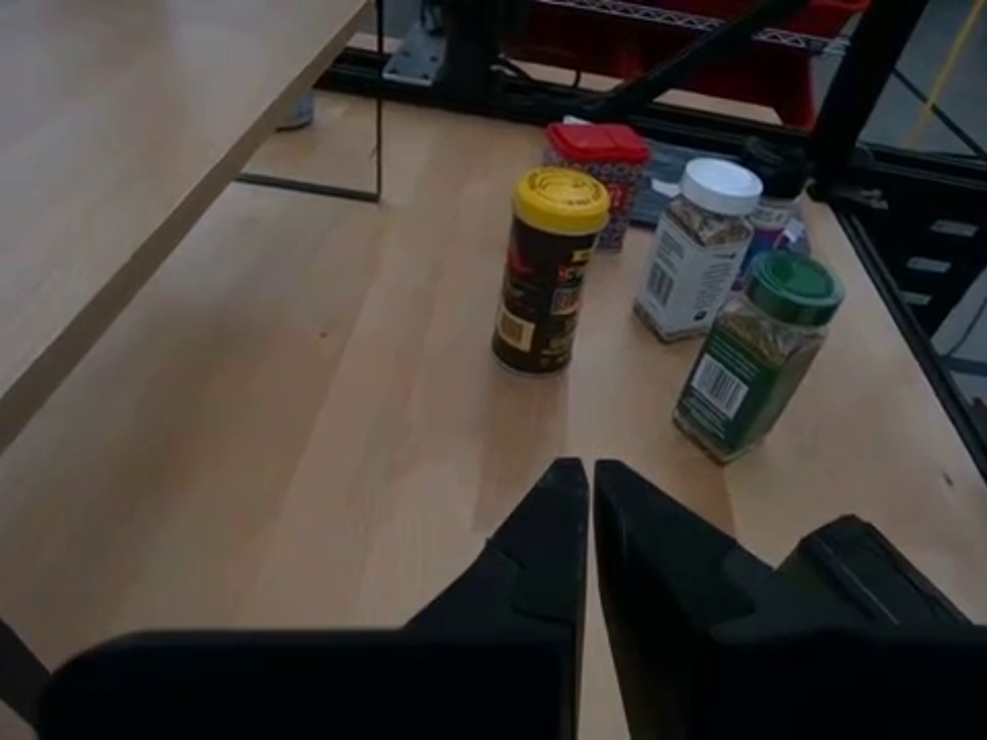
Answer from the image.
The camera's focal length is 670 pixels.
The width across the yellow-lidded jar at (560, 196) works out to 4.1cm.
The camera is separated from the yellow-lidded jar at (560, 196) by 32.7cm.
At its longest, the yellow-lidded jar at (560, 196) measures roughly 11.3cm.
